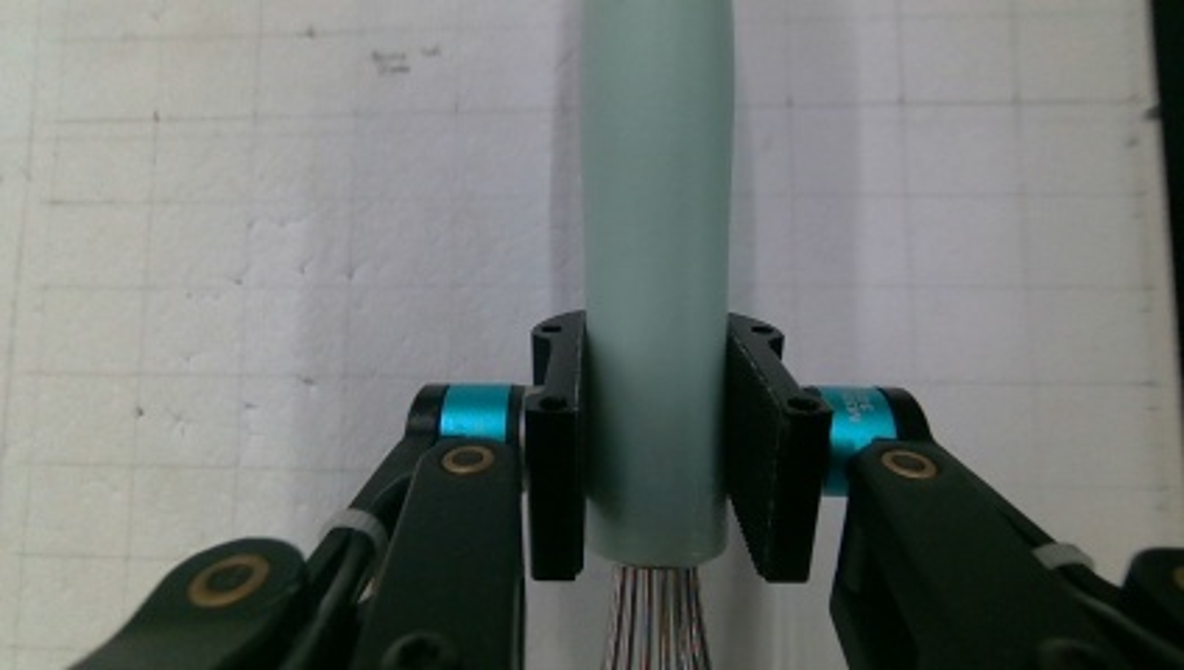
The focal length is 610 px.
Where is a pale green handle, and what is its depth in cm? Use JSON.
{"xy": [654, 115], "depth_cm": 8.2}
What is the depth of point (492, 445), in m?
0.070
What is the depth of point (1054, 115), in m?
0.126
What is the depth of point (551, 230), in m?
0.131
